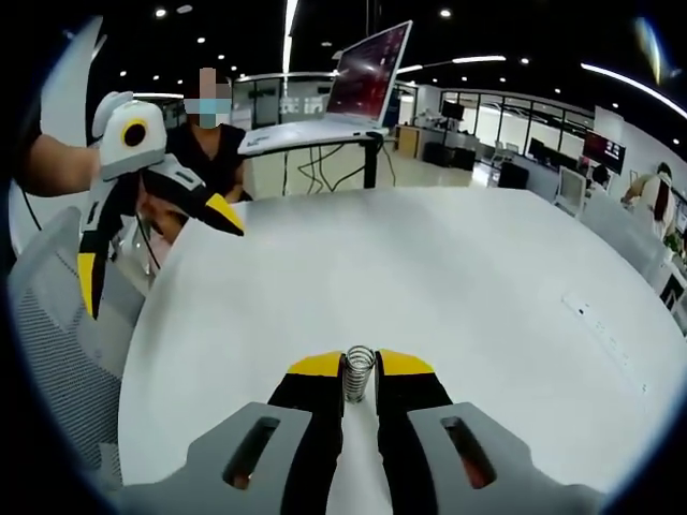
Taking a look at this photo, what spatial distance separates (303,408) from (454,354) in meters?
0.17

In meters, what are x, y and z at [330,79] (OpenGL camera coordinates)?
(-0.531, 4.210, -4.294)

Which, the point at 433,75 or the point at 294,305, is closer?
the point at 294,305

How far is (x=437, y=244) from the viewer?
13.38 inches

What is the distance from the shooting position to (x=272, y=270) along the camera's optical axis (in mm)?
272

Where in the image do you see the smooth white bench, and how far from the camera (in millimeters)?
(429, 269), 285 millimeters

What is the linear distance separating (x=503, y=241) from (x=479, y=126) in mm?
6040

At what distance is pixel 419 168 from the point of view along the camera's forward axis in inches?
158.35

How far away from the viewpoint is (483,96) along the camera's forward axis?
13.271ft

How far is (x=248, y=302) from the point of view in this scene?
226mm

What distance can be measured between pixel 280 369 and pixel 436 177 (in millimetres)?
4035

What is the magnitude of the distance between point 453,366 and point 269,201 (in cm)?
45.3

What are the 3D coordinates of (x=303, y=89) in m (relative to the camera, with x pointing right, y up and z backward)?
(-1.172, 3.960, -4.333)

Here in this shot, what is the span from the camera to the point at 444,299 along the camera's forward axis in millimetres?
239

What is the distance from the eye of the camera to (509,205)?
21.34 inches

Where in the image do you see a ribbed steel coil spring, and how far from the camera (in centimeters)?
[360, 378], 11.9 centimeters

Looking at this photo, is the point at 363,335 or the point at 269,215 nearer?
the point at 363,335

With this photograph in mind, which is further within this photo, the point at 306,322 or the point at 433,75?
the point at 433,75

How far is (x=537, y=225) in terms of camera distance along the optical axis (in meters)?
0.44
